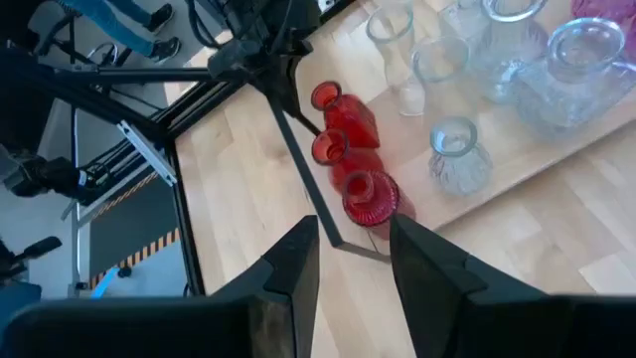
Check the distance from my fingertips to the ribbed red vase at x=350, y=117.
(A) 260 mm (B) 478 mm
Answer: A
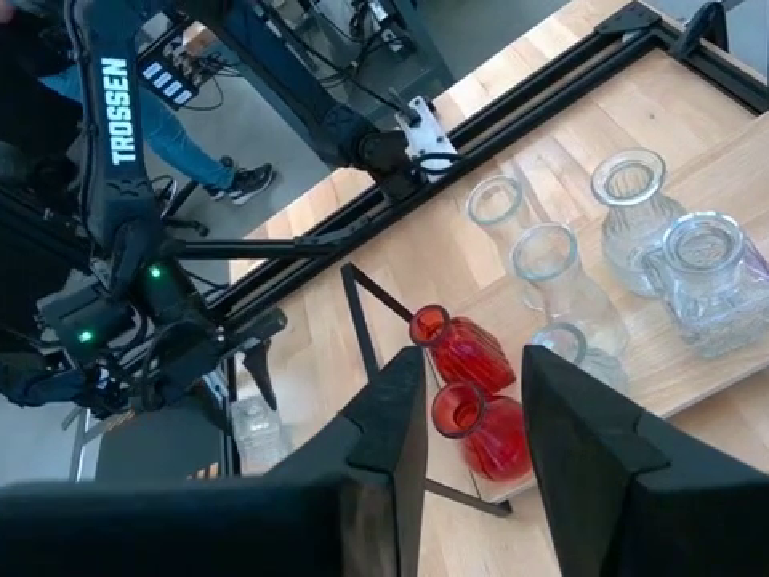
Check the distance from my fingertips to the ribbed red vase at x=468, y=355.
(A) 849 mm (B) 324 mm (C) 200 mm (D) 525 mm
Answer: B
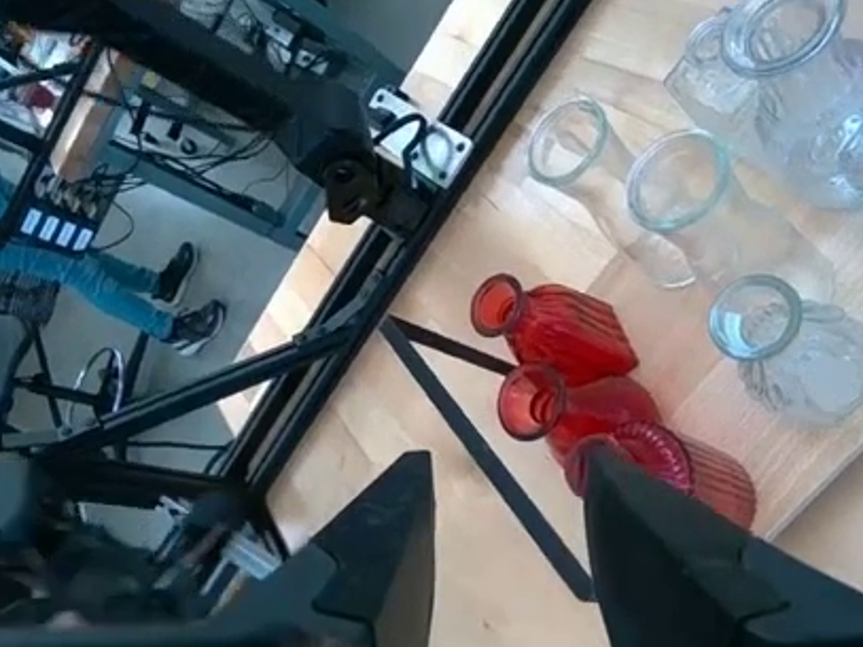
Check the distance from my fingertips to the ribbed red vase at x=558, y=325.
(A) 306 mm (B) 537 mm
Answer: A
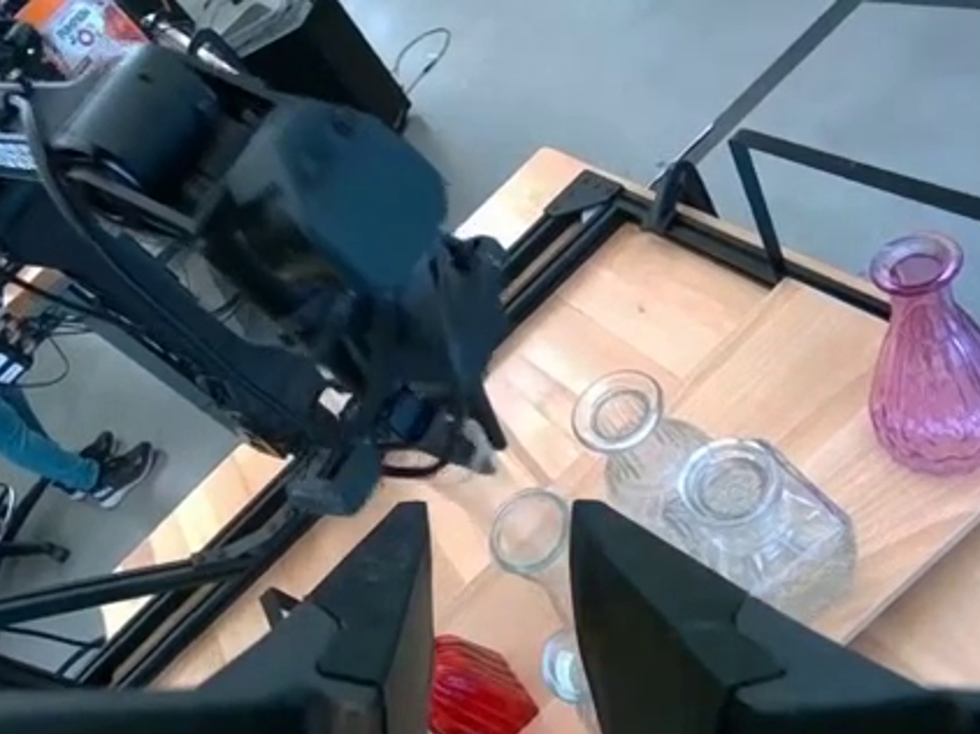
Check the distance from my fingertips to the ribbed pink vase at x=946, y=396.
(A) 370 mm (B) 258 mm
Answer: A
